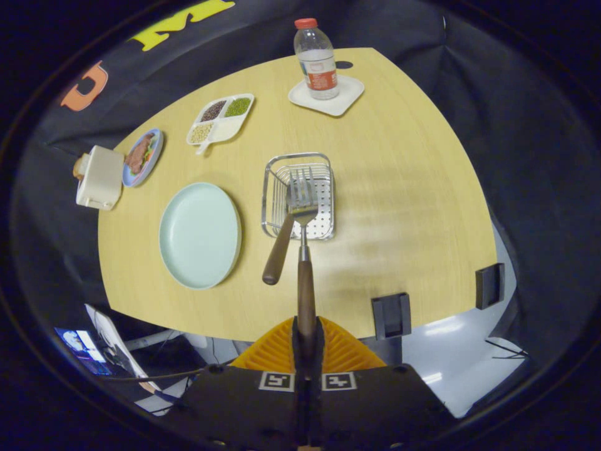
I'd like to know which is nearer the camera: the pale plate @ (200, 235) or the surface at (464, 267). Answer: the surface at (464, 267)
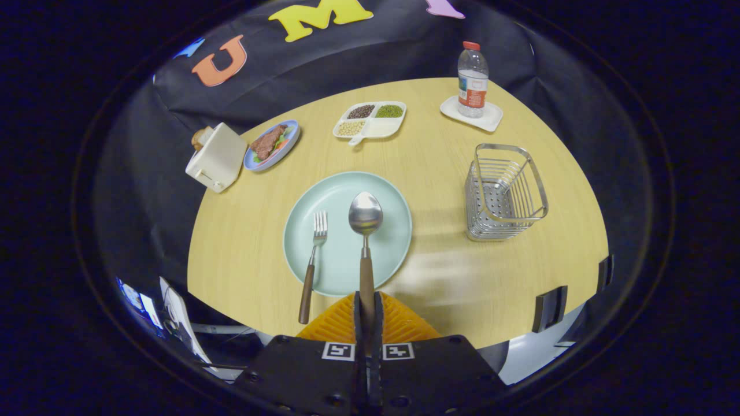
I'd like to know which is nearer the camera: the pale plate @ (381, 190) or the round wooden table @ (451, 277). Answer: the round wooden table
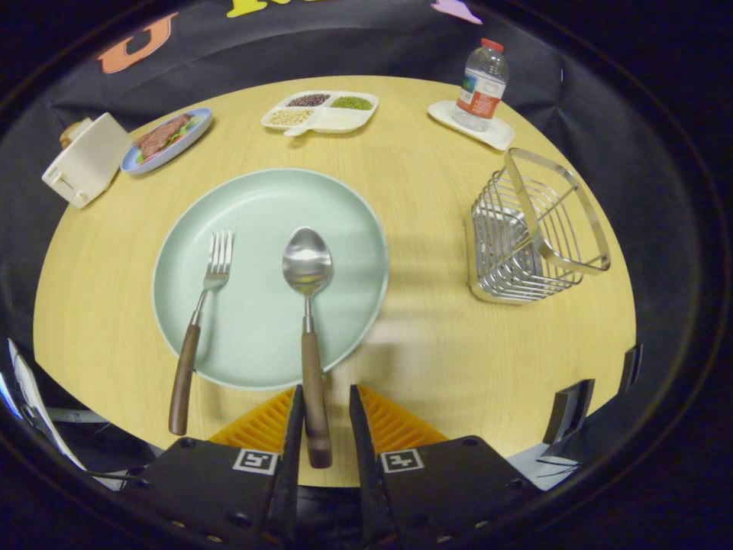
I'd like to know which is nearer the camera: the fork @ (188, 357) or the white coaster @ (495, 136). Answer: the fork
